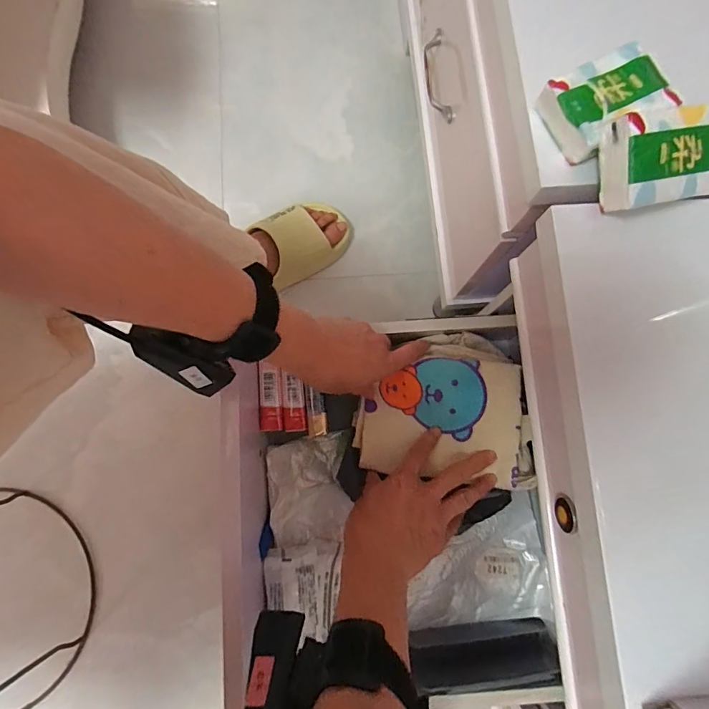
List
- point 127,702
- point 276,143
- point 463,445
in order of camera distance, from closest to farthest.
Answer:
point 463,445 < point 127,702 < point 276,143

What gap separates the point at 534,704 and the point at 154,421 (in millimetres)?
550

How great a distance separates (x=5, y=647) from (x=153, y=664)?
210 mm

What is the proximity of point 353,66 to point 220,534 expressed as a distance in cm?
78.4

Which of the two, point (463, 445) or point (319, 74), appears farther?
point (319, 74)

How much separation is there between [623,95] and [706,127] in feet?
0.17

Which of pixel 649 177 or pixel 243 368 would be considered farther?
pixel 243 368

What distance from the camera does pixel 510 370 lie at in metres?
0.40

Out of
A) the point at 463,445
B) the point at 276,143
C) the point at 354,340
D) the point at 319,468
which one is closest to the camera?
the point at 354,340

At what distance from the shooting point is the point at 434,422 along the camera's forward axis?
0.44 m

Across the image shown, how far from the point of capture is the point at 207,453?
616mm

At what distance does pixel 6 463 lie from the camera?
592 mm

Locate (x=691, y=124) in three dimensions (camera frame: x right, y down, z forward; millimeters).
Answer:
(202, -138, 257)

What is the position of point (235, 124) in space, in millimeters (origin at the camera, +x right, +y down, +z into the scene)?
(-197, -382, 715)

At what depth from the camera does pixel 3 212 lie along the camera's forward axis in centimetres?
15.4

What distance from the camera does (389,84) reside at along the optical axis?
28.99 inches

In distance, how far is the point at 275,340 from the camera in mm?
288

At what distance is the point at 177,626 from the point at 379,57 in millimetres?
933

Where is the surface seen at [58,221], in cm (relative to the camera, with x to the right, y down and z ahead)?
(-11.5, -5.1, 16.6)

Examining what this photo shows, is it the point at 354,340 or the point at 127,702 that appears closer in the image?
the point at 354,340

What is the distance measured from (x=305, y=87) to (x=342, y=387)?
0.61 m

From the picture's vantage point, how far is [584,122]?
0.27 metres

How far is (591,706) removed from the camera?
1.210ft
